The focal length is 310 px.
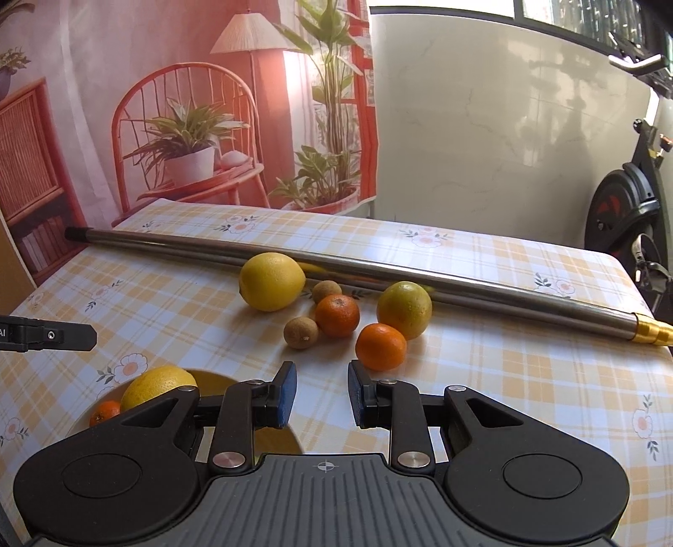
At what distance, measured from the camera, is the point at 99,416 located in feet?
0.55

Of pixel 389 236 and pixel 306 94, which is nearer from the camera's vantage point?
pixel 389 236

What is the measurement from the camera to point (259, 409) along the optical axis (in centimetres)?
8.9

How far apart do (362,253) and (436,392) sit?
200mm

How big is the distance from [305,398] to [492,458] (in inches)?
7.10

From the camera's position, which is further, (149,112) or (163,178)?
(163,178)

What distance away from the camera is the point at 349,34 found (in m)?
0.77

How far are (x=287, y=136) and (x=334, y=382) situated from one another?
0.83m

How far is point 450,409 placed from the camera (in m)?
0.08

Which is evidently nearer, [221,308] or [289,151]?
[221,308]

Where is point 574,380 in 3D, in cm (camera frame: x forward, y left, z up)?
(19.5, -21.2, -7.2)

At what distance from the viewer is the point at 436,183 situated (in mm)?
1215

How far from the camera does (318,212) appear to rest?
1063 millimetres

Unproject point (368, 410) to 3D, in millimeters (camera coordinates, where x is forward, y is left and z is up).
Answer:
(95, -14, -37)

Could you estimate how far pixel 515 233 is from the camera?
1.20m

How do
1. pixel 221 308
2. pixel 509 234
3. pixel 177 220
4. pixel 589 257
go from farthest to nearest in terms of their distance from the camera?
pixel 509 234, pixel 177 220, pixel 589 257, pixel 221 308

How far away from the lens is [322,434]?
0.20 meters

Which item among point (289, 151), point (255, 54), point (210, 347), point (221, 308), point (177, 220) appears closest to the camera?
point (210, 347)

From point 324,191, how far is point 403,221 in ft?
1.63

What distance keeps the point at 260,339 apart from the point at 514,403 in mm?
217

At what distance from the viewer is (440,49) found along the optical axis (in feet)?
2.84

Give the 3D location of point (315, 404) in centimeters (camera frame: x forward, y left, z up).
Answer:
(21.8, 0.5, -7.8)

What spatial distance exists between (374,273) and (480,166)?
112.7 centimetres
